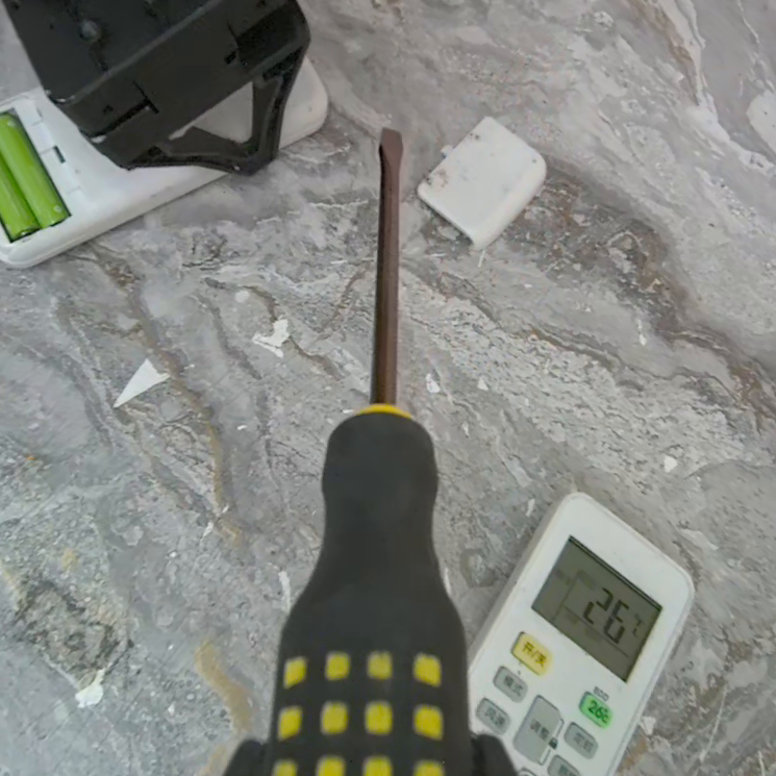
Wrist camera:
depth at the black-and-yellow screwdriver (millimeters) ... 78
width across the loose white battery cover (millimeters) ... 38
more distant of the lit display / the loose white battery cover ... loose white battery cover
